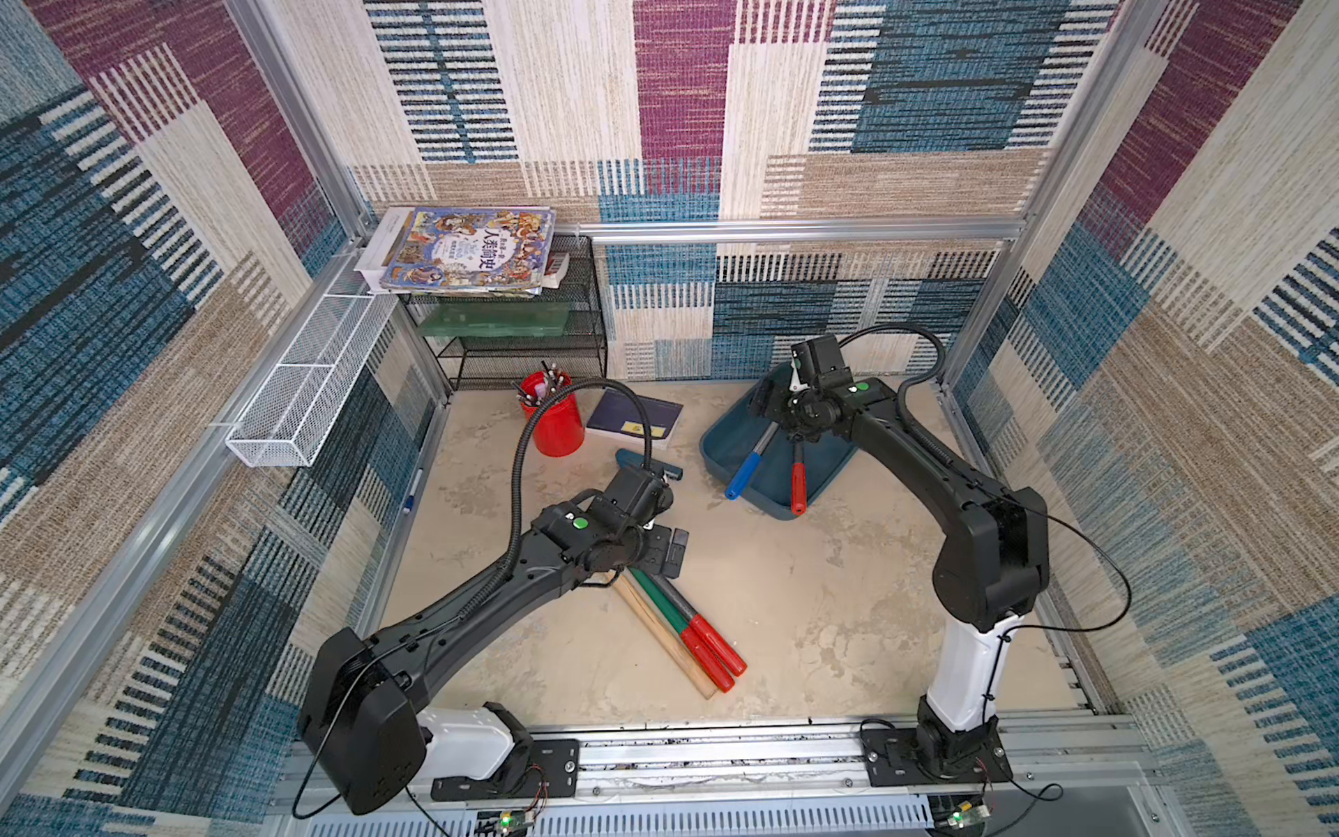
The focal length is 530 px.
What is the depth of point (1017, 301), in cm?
102.7
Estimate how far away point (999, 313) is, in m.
1.080
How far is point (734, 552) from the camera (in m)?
0.934
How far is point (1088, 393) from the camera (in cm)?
85.2
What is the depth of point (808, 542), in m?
0.976
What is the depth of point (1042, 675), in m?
0.848
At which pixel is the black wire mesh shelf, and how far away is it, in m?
(584, 341), 1.170 m
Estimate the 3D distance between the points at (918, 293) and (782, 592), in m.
0.679
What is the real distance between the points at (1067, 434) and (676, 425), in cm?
71.1
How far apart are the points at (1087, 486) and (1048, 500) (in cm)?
9.7
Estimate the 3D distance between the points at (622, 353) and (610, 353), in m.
0.028
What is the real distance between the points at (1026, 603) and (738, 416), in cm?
63.9
